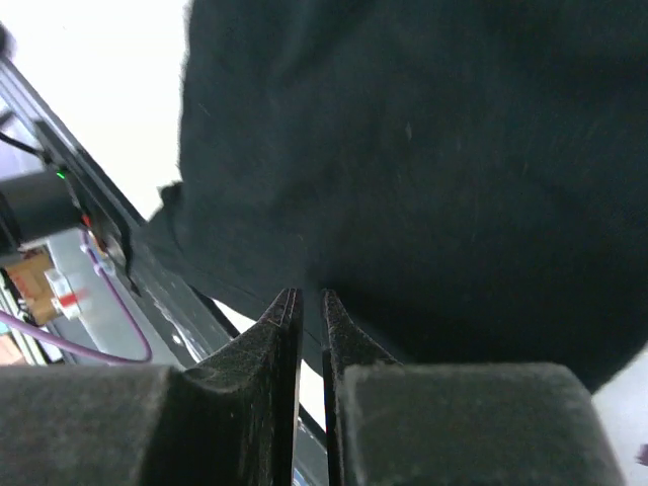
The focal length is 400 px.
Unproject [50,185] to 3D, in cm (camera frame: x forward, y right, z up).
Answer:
(36.2, -25.6, 5.5)

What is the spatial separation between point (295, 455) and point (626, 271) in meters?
0.243

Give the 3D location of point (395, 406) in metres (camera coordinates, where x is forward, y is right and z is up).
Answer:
(0.032, 0.005, -0.013)

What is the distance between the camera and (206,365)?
7.8cm

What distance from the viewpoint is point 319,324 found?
0.179 meters

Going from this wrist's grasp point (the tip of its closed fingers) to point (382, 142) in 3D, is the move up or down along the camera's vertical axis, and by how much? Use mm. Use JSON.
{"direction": "up", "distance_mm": 49}

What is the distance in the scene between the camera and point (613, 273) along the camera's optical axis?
86 mm

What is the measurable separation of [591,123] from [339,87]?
6.4 cm

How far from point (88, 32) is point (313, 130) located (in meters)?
0.203

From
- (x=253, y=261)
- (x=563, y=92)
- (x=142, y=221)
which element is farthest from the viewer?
(x=142, y=221)

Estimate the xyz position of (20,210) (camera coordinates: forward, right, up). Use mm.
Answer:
(344, -269, 31)

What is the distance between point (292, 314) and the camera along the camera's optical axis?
12.5 cm

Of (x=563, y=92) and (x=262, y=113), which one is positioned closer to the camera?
(x=563, y=92)

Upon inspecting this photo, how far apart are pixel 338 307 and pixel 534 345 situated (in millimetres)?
55

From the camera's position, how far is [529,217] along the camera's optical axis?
0.093 metres

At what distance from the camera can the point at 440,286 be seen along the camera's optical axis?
0.393 ft

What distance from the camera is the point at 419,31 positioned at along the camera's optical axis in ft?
0.297

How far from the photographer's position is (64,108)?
34.0cm

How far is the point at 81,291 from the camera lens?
64.2 cm

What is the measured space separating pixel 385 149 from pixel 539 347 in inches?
2.70

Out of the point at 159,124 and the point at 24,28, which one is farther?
the point at 24,28

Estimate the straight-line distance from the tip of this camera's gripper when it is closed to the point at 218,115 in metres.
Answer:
0.080

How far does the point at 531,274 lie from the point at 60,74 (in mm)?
366

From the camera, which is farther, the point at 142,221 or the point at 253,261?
the point at 142,221

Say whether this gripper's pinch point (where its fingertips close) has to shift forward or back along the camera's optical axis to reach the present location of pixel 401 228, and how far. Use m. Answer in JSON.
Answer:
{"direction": "back", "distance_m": 0.027}

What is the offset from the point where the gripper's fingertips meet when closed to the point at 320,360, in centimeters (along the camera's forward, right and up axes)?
(4.0, 0.3, -3.5)

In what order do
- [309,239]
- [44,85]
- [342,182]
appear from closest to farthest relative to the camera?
1. [342,182]
2. [309,239]
3. [44,85]
